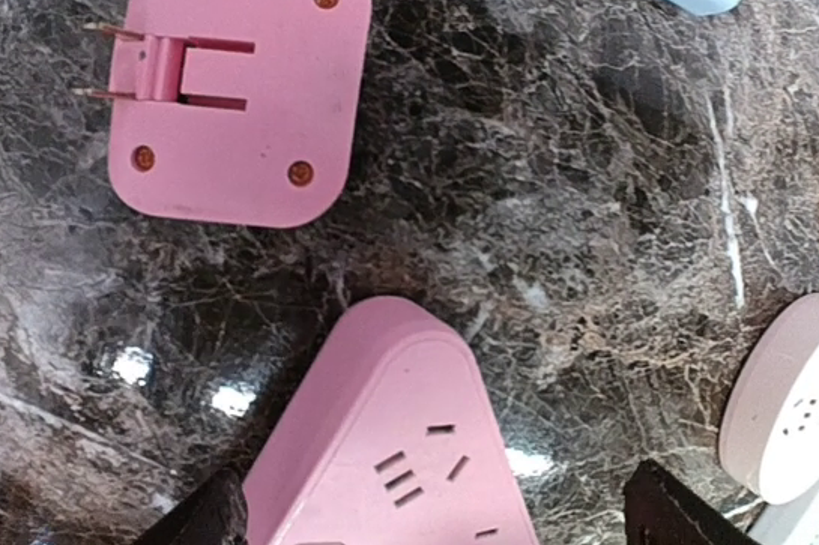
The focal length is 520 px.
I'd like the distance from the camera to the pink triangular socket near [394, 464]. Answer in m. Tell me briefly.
Roughly 0.11 m.

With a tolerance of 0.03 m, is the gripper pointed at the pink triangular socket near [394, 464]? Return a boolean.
true

